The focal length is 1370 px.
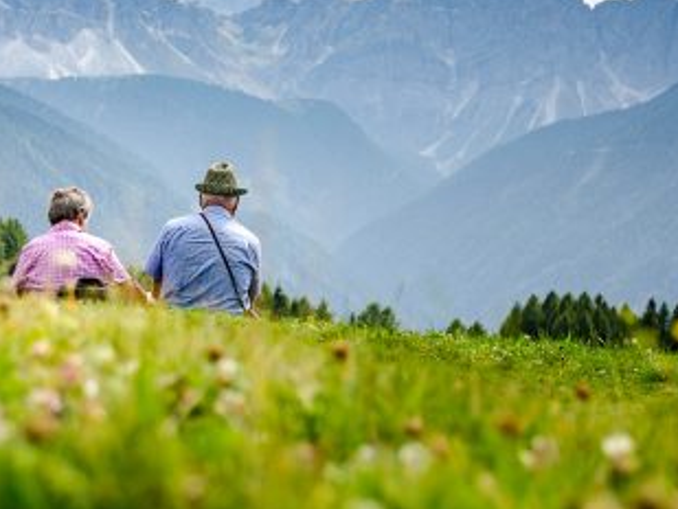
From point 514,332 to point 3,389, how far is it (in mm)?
19170

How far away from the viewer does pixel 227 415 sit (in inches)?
241

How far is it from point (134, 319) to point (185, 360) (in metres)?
1.40

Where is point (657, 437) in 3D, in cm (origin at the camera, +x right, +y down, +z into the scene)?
(156, 90, 684)

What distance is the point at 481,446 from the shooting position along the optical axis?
6.15m

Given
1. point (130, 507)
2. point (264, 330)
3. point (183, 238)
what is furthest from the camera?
point (183, 238)

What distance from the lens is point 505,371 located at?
631 inches

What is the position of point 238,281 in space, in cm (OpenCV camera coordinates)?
(-119, 32, 1598)

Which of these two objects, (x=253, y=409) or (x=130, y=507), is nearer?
(x=130, y=507)

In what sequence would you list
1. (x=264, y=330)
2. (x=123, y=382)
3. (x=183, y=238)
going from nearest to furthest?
1. (x=123, y=382)
2. (x=264, y=330)
3. (x=183, y=238)

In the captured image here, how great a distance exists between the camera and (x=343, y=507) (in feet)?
15.4

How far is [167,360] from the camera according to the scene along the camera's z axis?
21.8 ft

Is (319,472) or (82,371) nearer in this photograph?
(319,472)

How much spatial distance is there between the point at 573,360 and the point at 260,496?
14263 mm

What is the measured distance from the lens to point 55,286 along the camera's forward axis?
13705mm

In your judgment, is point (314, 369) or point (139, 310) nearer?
point (314, 369)

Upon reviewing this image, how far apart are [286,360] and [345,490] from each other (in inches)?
90.7

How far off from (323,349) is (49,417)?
2.98 meters

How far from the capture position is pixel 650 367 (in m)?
17.8

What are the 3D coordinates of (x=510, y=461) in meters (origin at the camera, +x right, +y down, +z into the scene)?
(0.71, 0.87, 5.77)

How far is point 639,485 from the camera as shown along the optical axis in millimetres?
5758

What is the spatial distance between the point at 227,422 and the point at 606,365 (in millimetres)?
12529

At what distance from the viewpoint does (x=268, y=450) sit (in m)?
5.15
